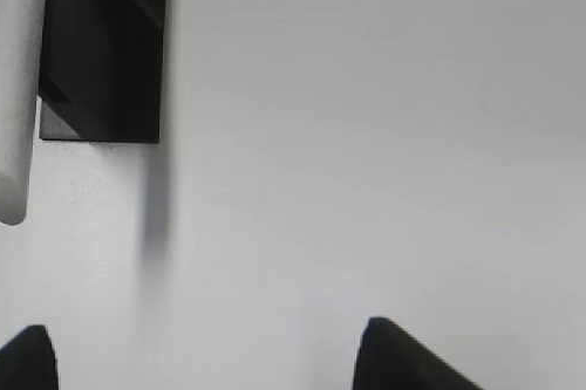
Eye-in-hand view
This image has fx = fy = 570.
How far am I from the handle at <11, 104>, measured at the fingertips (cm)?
15.8 cm in a straight line.

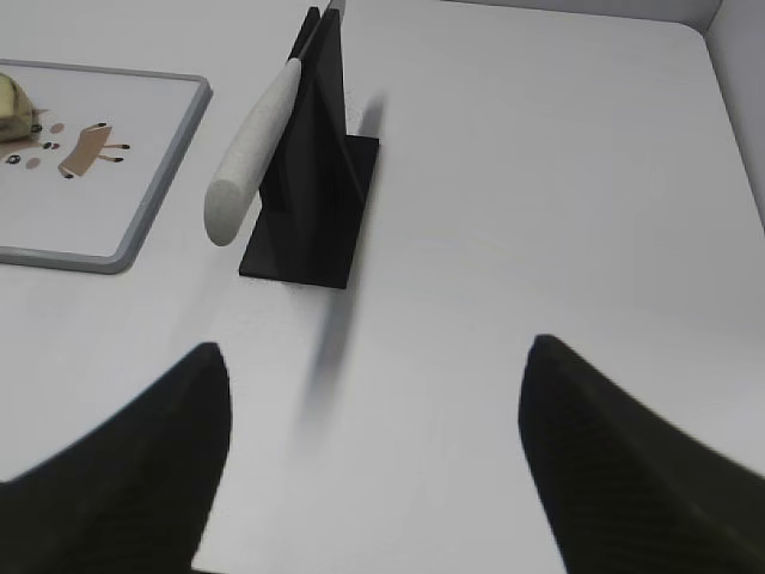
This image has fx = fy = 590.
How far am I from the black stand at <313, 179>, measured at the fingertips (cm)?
29.3 cm in a straight line.

